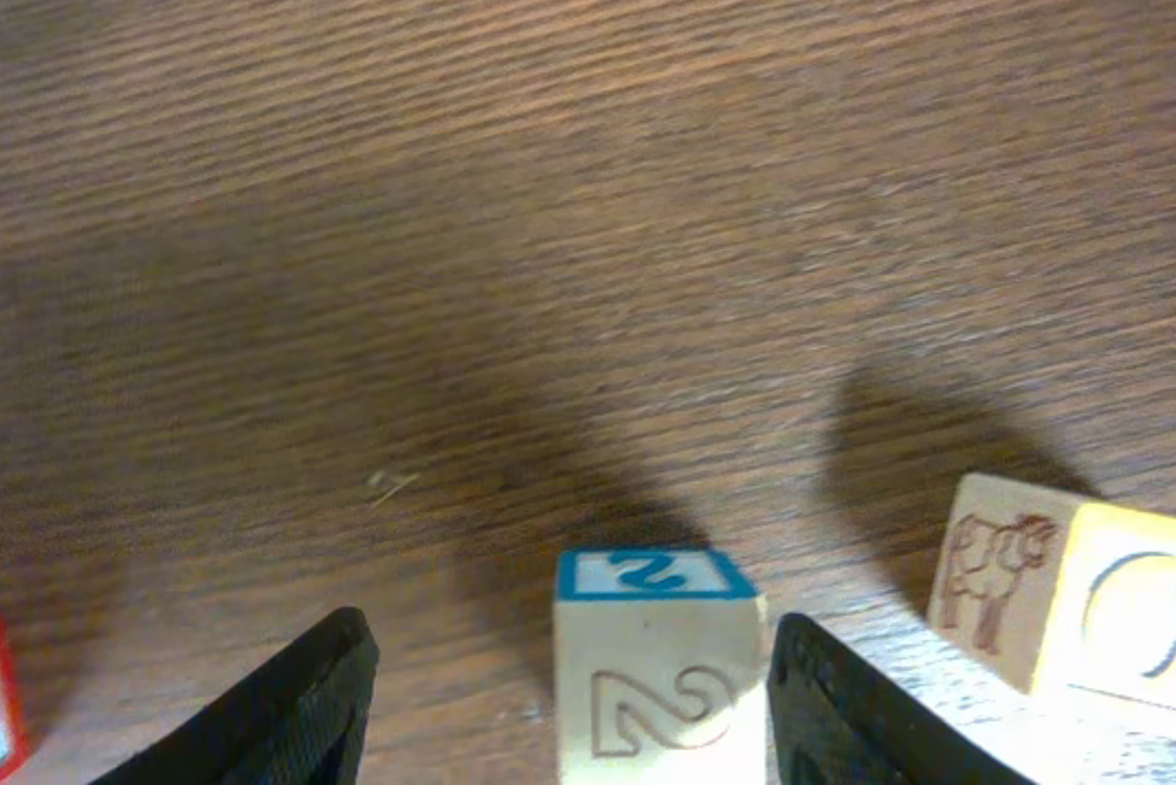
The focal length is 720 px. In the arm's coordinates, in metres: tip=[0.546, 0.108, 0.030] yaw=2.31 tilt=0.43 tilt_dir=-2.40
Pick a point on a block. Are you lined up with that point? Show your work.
Block: at (1097, 596)
Spot straight below the gripper: (566, 634)
Gap right in the picture ≈ 0.075 m
Gap up in the picture ≈ 0.006 m
Picture right, in the arm's axes = (cos(yaw), sin(yaw)) = (cos(2.31), sin(2.31)) = (-0.674, 0.739)
Picture up, in the arm's axes = (-sin(yaw), cos(yaw)) = (-0.739, -0.674)
Move = gap right × picture right + gap up × picture up = 0.075 × (-0.674, 0.739) + 0.006 × (-0.739, -0.674) = (-0.055, 0.051) m
Target = tip + move = (0.546, 0.108) + (-0.055, 0.051) = (0.491, 0.159) m
Length of the move = √((-0.055)² + 0.051²) = 0.075 m
Lined up (within 0.02 m)? 0.075 ≥ 0.02, so no
